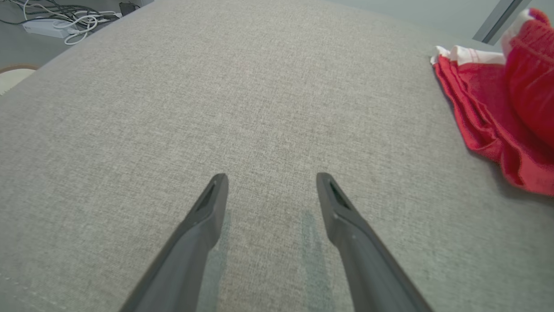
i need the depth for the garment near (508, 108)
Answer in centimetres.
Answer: 16.5 centimetres
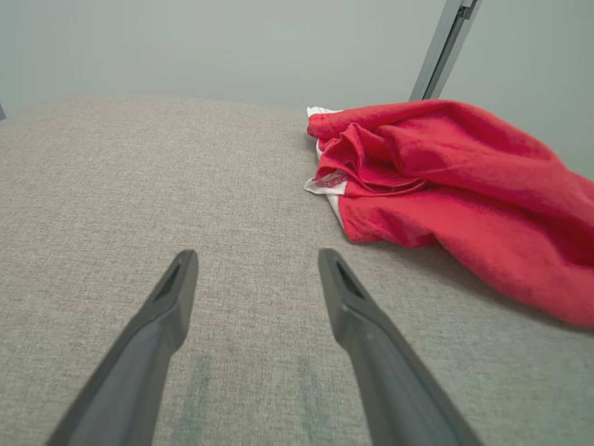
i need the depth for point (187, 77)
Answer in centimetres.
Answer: 62.6 centimetres
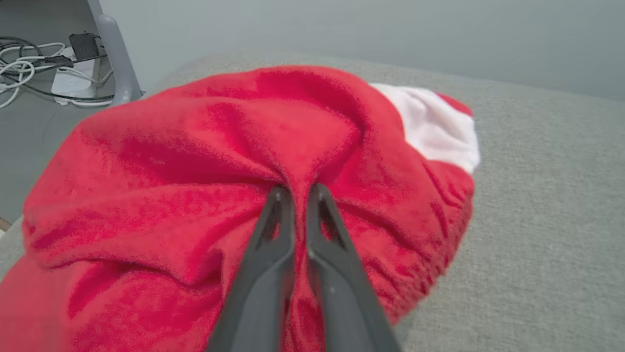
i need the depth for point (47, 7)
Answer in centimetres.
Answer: 116.2 centimetres
